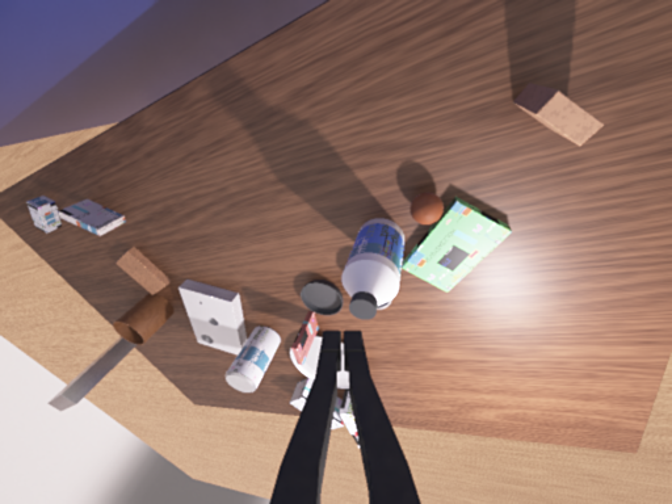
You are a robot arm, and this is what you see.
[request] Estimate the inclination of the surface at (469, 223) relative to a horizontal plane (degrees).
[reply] 0
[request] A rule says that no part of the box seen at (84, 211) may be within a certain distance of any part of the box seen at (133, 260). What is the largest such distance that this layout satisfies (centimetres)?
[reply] 6.2
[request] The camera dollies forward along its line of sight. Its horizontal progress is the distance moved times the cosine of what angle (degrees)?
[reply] 52
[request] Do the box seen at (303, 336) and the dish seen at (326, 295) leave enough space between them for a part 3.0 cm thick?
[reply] no
